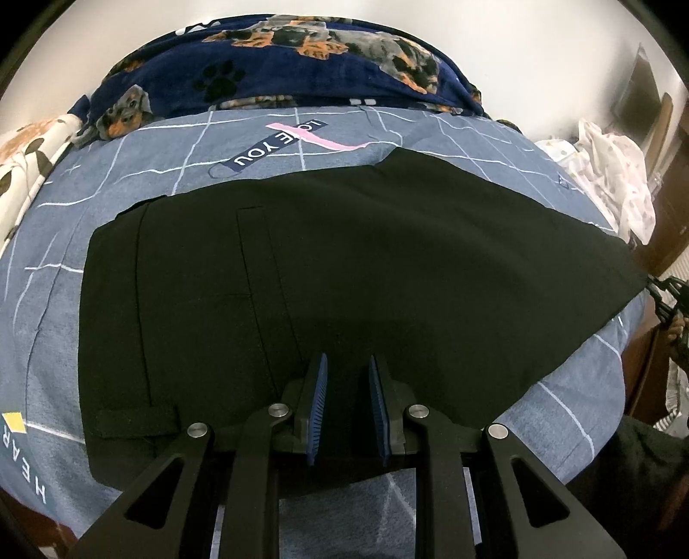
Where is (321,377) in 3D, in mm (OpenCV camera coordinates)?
(-10, 34, 95)

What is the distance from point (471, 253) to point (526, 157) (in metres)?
0.472

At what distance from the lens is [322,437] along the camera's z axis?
0.316 feet

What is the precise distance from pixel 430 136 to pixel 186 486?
0.428 meters

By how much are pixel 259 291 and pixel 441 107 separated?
0.523 m

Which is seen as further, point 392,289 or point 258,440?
point 392,289

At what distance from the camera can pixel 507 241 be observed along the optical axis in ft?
0.598

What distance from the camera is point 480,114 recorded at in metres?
0.494

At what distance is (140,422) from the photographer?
76mm

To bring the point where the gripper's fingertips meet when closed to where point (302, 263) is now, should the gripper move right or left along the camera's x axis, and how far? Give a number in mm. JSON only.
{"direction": "left", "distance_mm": 22}

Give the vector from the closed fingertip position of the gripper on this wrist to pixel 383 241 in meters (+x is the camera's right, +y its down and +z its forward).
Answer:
(0.022, -0.062, 0.019)

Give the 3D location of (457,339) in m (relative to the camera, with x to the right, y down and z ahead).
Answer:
(0.059, 0.027, 0.130)

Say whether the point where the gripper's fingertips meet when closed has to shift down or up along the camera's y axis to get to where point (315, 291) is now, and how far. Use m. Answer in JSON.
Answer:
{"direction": "up", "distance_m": 0.034}

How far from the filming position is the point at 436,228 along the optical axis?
165mm

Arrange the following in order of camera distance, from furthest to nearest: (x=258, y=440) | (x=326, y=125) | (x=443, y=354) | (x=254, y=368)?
(x=326, y=125), (x=443, y=354), (x=254, y=368), (x=258, y=440)

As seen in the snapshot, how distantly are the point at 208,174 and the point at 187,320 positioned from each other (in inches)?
6.46

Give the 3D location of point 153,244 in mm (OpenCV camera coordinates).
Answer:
(-108, -25, 117)

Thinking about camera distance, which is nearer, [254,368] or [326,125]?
[254,368]

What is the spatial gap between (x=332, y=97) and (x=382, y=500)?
1.501ft

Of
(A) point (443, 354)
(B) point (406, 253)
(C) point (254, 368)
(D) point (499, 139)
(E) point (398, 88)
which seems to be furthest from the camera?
(D) point (499, 139)

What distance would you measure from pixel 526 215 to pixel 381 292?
20.4 centimetres

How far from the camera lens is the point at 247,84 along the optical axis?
0.270 m

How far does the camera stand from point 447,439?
2.41 inches

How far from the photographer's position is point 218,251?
0.405ft

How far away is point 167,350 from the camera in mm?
97

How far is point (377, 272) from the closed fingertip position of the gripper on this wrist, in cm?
4.7
